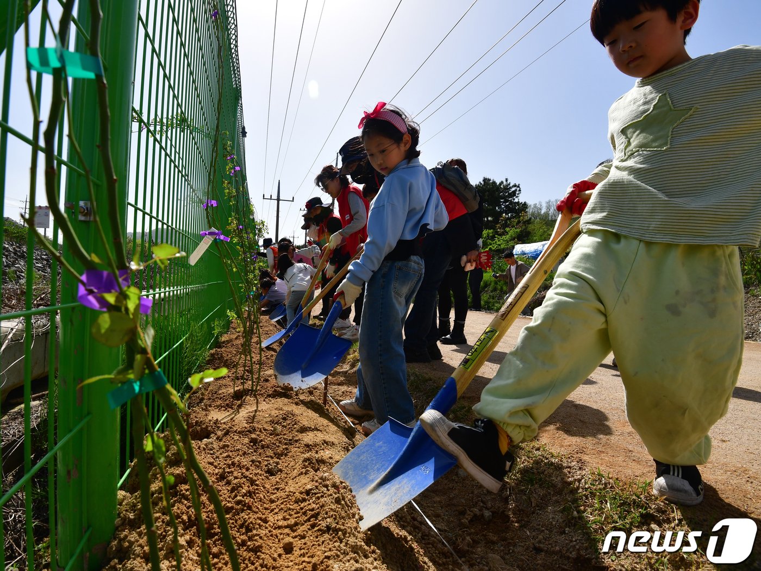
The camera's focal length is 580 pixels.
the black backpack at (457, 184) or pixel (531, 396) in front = pixel (531, 396)
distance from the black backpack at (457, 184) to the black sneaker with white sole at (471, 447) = 190.3 centimetres
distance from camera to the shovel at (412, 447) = 123.7 centimetres
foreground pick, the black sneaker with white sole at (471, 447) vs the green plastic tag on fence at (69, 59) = the green plastic tag on fence
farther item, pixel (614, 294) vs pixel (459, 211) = pixel (459, 211)
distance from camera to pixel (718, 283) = 116.1 centimetres
